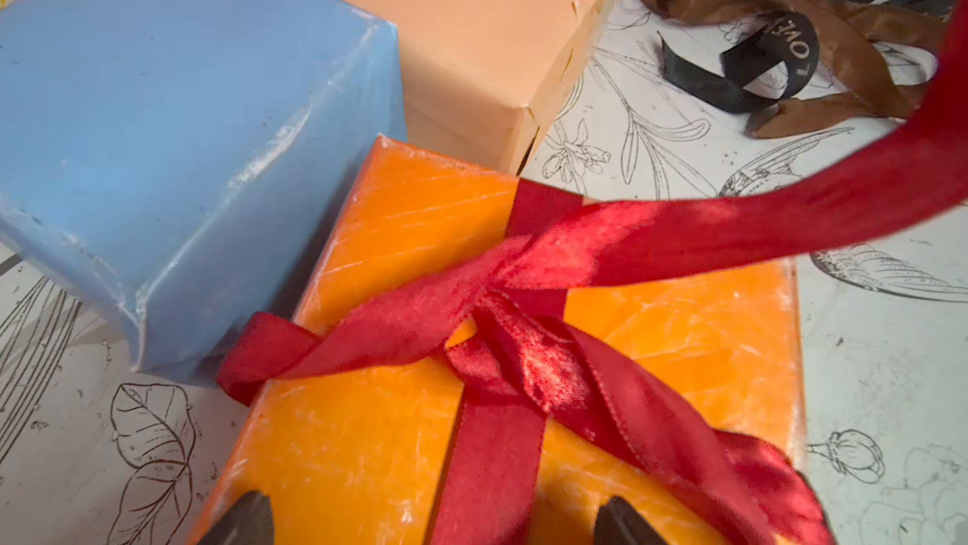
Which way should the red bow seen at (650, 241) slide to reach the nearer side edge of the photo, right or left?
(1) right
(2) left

(1)

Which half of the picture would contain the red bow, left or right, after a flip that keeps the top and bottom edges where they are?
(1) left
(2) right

(1)

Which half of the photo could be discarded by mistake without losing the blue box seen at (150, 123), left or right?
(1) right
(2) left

(1)

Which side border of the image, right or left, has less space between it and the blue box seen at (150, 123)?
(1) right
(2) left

(2)

